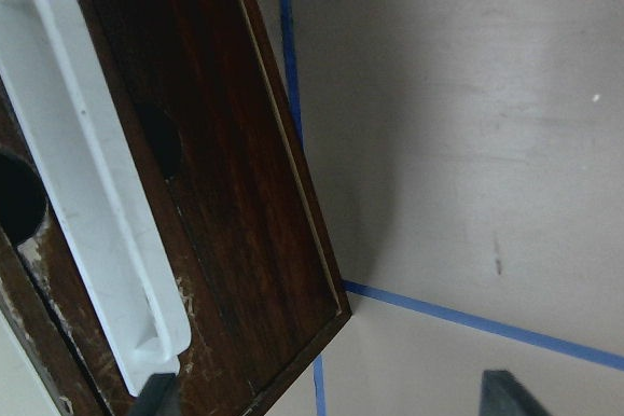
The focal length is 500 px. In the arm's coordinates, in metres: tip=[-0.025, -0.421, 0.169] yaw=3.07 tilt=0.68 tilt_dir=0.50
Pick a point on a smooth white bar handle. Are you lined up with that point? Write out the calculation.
Smooth white bar handle: at (40, 43)
Where the gripper would land if lowered vertically: (495, 189)
Error right in the image ≈ -0.133 m
Error up in the image ≈ 0.088 m
Image right, in the arm's axes = (cos(yaw), sin(yaw)) = (cos(3.07), sin(3.07)) = (-0.997, 0.072)
Image up, in the arm's axes = (-sin(yaw), cos(yaw)) = (-0.072, -0.997)
Move = error right * image right + error up * image up = -0.133 * (-0.997, 0.072) + 0.088 * (-0.072, -0.997) = (0.126, -0.097) m
Target = tip + move = (-0.025, -0.421) + (0.126, -0.097) = (0.101, -0.518) m
Distance to move = sqrt(0.126^2 + (-0.097)^2) = 0.159 m
Lined up (within 0.02 m)? 0.159 >= 0.02, so no
